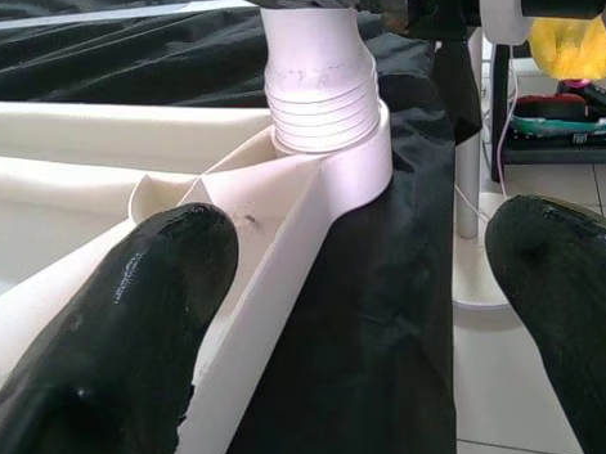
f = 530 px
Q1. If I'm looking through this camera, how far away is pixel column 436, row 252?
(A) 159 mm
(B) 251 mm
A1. B

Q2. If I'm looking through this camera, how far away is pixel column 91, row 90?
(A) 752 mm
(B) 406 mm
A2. B

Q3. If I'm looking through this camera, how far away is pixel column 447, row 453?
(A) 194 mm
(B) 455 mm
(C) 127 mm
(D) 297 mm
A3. A

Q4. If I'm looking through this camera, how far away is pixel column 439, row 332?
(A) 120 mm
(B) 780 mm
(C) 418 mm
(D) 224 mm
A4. D

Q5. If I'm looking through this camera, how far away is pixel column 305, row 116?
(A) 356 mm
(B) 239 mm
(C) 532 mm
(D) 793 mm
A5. B

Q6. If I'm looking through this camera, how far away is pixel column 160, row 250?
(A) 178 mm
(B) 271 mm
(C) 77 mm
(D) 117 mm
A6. C

